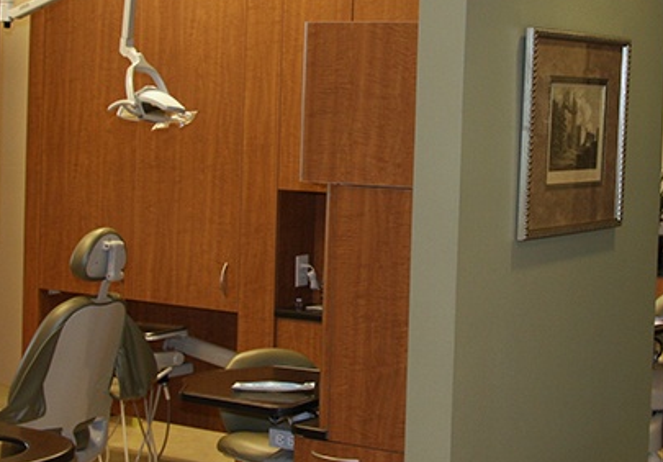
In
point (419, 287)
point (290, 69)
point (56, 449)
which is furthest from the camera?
point (290, 69)

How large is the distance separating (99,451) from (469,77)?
2229 millimetres

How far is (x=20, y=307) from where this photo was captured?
25.0ft

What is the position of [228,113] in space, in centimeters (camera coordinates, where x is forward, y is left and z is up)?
(693, 49, 56)

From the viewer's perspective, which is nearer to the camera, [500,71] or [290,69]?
[500,71]

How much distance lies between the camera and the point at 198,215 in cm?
702

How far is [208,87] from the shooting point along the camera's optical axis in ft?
23.0

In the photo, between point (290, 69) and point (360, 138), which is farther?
point (290, 69)

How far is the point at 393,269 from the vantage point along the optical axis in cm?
383

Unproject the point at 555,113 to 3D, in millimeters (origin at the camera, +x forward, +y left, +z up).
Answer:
(3944, -620, 324)

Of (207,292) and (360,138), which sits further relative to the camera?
(207,292)

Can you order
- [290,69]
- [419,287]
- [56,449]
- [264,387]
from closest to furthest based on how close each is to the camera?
[56,449], [419,287], [264,387], [290,69]

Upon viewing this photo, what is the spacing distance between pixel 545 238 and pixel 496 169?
0.35m

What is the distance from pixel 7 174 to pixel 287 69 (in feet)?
5.86

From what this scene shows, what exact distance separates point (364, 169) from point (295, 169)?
2.88 meters

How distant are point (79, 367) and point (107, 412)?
0.94 feet

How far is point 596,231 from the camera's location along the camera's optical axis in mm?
4286

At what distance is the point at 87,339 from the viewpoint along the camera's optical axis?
487cm

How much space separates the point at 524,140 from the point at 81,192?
3.99 meters

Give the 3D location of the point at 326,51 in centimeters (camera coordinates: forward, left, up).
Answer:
(391, 1, 49)

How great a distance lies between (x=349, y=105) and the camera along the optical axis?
3.86m

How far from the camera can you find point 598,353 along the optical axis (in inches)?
172

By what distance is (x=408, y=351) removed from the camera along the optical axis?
3708 mm
